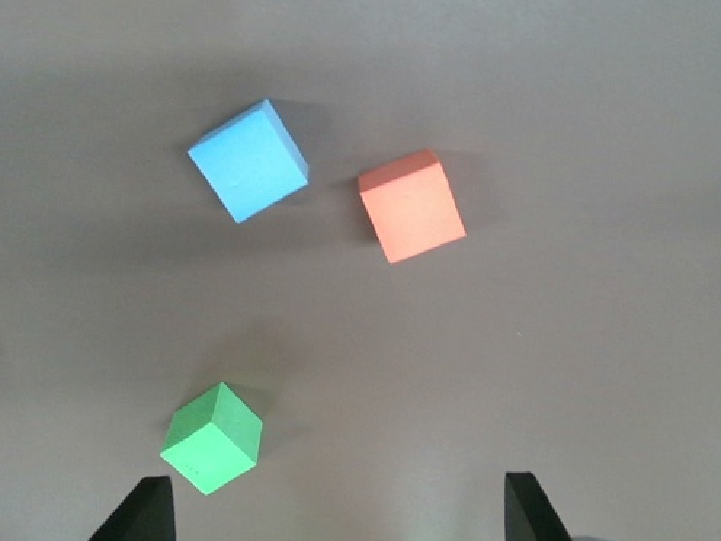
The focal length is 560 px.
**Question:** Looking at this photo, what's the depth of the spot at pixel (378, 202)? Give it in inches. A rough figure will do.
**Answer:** About 16 in.

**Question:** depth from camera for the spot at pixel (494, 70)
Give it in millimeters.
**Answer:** About 433 mm.

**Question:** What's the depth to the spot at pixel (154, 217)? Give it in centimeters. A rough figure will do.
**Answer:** About 47 cm.

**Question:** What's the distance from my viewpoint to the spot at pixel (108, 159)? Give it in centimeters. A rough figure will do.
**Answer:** About 45 cm.

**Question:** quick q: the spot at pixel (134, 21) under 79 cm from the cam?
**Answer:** Yes.

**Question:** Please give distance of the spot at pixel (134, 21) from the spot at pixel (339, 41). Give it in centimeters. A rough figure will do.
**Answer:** About 15 cm.

